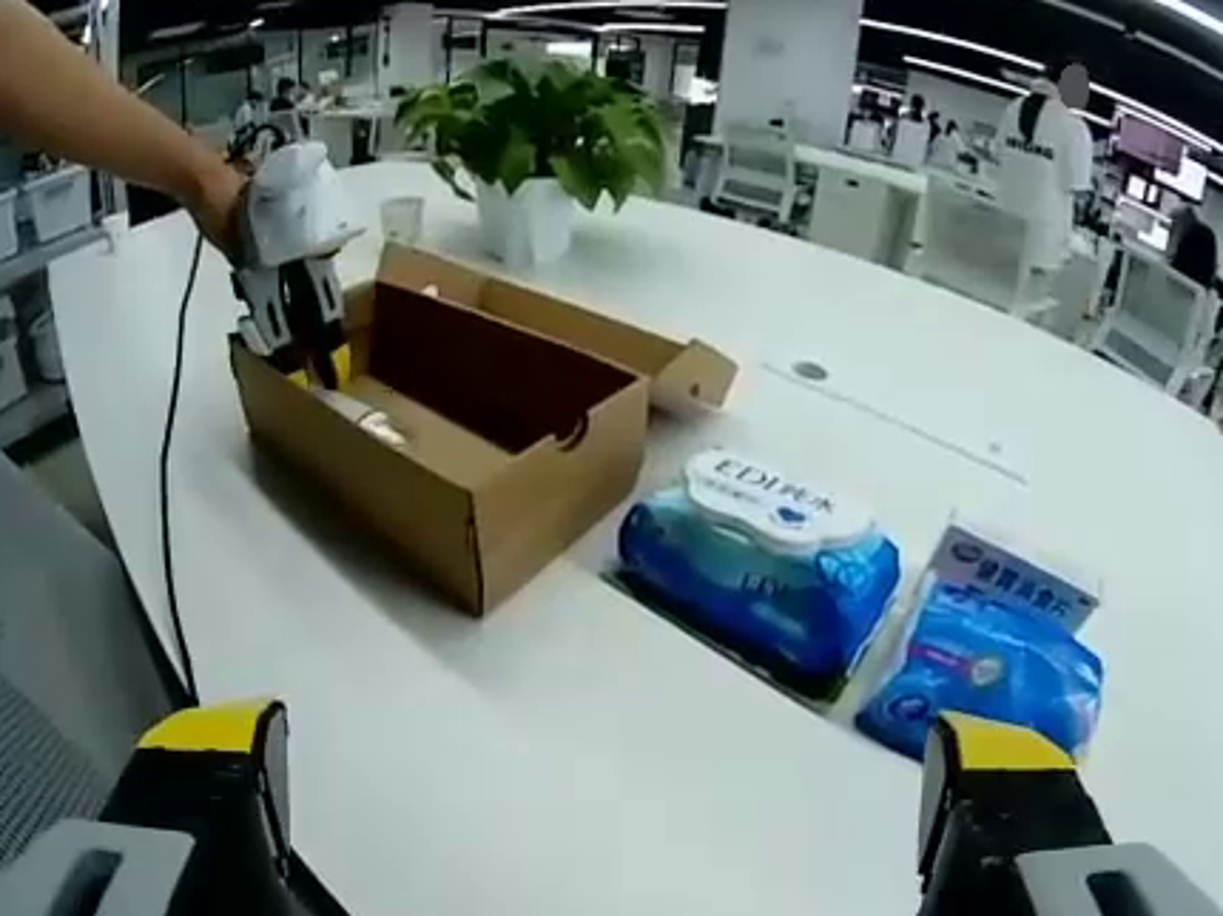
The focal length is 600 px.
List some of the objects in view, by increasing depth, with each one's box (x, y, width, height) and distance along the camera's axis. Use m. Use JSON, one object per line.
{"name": "blue plastic package", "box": [856, 583, 248, 177], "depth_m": 0.238}
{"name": "blue plastic package", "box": [617, 449, 285, 248], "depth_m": 0.287}
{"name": "brown cardboard box", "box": [230, 247, 504, 367], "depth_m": 0.445}
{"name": "green potted plant", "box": [395, 60, 271, 207], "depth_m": 0.666}
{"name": "clear plastic cup", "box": [378, 196, 46, 49], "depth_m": 0.817}
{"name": "white office chair", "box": [913, 174, 139, 145], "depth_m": 1.754}
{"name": "white office chair", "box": [708, 125, 88, 103], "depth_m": 3.175}

